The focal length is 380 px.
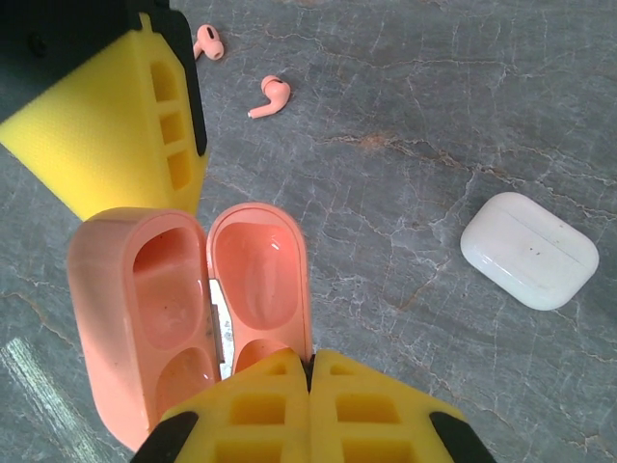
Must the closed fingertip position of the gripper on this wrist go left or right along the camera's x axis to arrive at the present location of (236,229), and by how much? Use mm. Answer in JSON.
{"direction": "left", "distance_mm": 17}

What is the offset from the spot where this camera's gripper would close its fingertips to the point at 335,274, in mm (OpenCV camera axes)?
(13, -7, 134)

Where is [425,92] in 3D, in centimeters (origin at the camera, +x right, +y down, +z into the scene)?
(6.9, -8.3, 22.8)

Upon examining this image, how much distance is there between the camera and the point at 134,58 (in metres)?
0.085

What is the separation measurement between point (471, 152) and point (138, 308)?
20.1cm

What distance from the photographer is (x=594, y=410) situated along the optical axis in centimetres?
18.7

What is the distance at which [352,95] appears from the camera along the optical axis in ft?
0.787

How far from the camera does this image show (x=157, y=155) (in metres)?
0.098

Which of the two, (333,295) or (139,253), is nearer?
(139,253)

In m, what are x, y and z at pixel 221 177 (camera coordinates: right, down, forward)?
(-0.062, -0.035, 0.255)

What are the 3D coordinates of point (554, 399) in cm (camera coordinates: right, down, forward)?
(12.4, 8.8, 19.1)

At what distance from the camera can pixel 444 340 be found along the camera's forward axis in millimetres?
208

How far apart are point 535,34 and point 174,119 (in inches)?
8.65

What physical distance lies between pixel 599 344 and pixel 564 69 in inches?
5.91

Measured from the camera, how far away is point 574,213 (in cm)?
20.0

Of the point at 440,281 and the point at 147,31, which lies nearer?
the point at 147,31

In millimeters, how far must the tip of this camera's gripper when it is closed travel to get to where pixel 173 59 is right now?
87

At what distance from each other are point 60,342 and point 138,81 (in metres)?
0.258

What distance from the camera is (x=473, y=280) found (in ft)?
0.683

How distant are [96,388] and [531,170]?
22.2 centimetres

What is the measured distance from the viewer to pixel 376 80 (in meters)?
0.237

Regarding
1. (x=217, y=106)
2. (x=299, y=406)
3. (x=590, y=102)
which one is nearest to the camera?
(x=299, y=406)

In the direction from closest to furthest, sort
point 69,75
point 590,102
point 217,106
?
point 69,75
point 590,102
point 217,106

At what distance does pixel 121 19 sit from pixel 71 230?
0.809 feet

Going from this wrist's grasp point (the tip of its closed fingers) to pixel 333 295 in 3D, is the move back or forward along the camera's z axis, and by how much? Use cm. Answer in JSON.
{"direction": "forward", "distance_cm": 13.3}

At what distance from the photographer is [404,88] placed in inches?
9.13

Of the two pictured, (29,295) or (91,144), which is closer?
(91,144)
